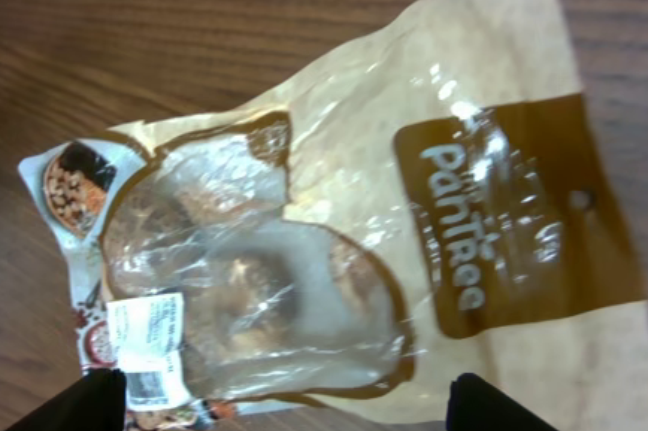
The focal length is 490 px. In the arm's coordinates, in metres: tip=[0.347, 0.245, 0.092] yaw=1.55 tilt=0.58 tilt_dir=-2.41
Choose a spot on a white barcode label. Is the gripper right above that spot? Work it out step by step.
White barcode label: pixel (151, 343)
Where the gripper would land: (377, 323)
Gap right in the picture: about -0.096 m
Gap up in the picture: about -0.019 m
Picture right, in the arm's axes = (cos(yaw), sin(yaw)) = (cos(1.55), sin(1.55)) = (0.021, 1.000)
Picture up, in the arm's axes = (-sin(yaw), cos(yaw)) = (-1.000, 0.021)
Move = gap right * picture right + gap up * picture up = -0.096 * (0.021, 1.000) + (-0.019) * (-1.000, 0.021) = (0.017, -0.096) m
Goal = tip + move = (0.347, 0.245) + (0.017, -0.096) = (0.364, 0.149) m
Length of the move = sqrt(0.017^2 + (-0.096)^2) = 0.097 m
Lined up (within 0.02 m)? 0.097 >= 0.02, so no
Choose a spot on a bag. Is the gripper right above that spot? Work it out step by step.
Bag: pixel (415, 208)
Where the gripper would land: (377, 323)
Gap right in the picture: about 0.012 m
Gap up in the picture: about 0.038 m
Picture right, in the arm's axes = (cos(yaw), sin(yaw)) = (cos(1.55), sin(1.55)) = (0.021, 1.000)
Picture up, in the arm's axes = (-sin(yaw), cos(yaw)) = (-1.000, 0.021)
Move = gap right * picture right + gap up * picture up = 0.012 * (0.021, 1.000) + 0.038 * (-1.000, 0.021) = (-0.038, 0.013) m
Goal = tip + move = (0.347, 0.245) + (-0.038, 0.013) = (0.309, 0.258) m
Length of the move = sqrt((-0.038)^2 + 0.013^2) = 0.040 m
Lined up (within 0.02 m)? 0.040 >= 0.02, so no
